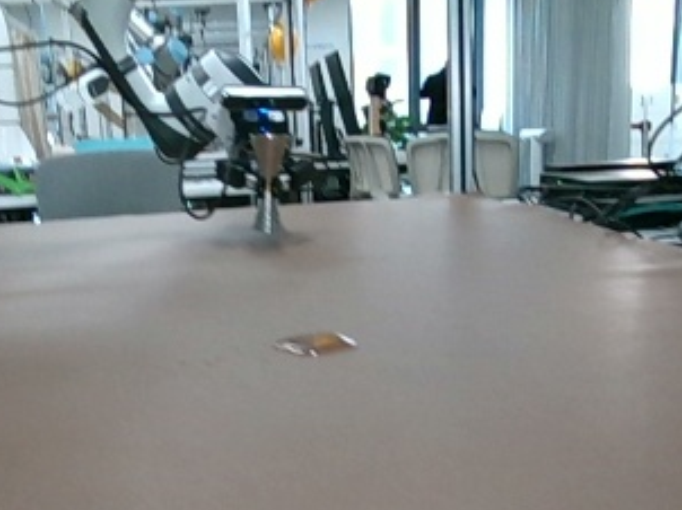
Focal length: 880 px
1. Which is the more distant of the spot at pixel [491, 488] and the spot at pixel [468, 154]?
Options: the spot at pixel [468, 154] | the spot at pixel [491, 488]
the spot at pixel [468, 154]
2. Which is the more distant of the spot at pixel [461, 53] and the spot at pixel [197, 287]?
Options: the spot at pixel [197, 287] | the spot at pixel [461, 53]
the spot at pixel [461, 53]
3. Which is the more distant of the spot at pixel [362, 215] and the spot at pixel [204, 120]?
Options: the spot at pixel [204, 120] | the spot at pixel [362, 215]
the spot at pixel [362, 215]
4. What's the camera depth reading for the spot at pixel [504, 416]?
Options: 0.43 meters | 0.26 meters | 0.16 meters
0.43 meters
